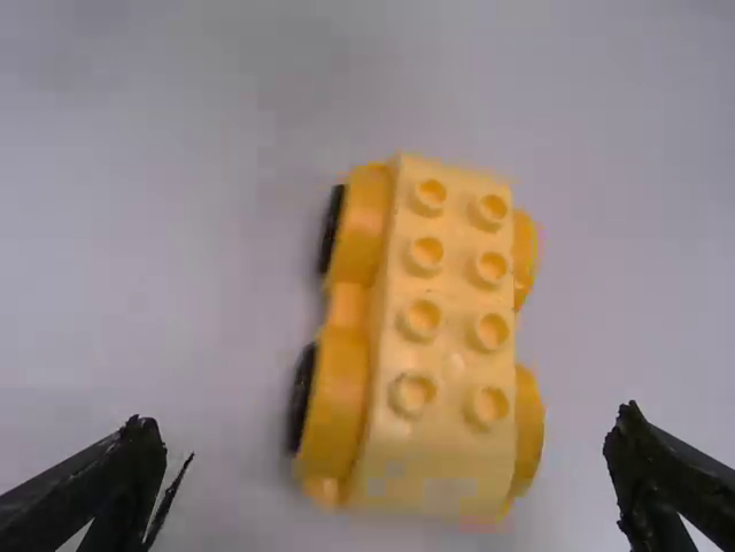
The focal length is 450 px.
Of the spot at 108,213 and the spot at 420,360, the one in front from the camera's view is the spot at 420,360.
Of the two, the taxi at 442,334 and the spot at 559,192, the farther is the spot at 559,192.
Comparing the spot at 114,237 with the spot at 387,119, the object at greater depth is the spot at 387,119.
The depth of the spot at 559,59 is 210 mm.
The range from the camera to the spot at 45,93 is 139 mm.
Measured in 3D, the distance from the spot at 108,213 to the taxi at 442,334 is 103 mm.
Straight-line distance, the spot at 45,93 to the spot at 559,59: 208 mm.
